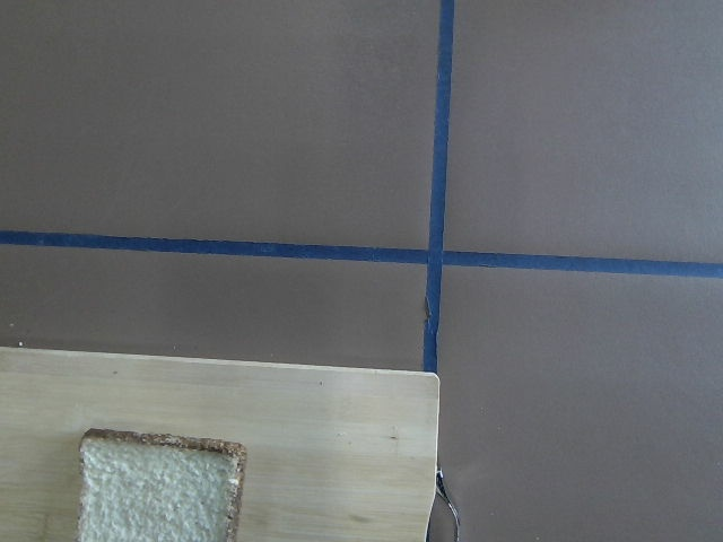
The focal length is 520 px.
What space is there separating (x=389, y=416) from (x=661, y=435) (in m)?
0.190

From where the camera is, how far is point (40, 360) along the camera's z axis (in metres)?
0.362

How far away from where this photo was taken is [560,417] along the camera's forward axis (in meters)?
0.363

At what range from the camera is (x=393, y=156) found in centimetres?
37.7

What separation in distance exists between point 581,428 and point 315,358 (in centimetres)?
19.1

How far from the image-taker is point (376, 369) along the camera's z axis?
362 millimetres

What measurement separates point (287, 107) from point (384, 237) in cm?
11.9

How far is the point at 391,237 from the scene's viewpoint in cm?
37.4

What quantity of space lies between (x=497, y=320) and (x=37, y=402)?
0.325 metres

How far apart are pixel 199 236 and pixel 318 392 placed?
0.462 feet

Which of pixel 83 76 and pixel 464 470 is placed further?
pixel 83 76

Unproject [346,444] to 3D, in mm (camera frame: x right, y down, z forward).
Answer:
(-11, 118, 352)

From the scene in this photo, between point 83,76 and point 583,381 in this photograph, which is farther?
point 83,76

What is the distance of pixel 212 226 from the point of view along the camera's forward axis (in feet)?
1.243

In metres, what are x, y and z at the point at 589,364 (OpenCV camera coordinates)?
(0.158, 0.066, 0.365)

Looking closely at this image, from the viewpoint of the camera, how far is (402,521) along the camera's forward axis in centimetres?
34.9

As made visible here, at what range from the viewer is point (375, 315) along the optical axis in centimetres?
37.1

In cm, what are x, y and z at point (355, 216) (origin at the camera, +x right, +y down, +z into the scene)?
(-0.5, -3.8, 37.6)

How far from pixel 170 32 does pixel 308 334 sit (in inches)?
9.75

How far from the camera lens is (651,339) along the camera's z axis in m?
0.364
